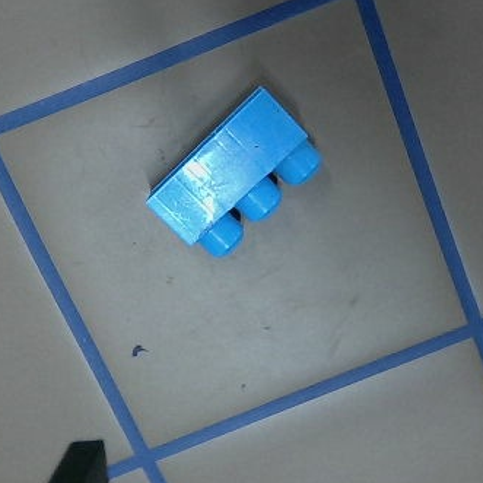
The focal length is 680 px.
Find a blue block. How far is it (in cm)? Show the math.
Pixel: (257, 142)
Endpoints: (178, 234), (295, 121)
Size in pixels = sqrt((295 - 178)^2 + (234 - 121)^2) = 163 px
Physical size ≈ 9.3 cm
Depth = focal length * physical size / size in pixels = 680 * 9.3 / 163 = 38.8 cm
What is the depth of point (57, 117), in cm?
40.5
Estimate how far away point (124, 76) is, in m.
0.40
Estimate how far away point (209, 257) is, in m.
0.43
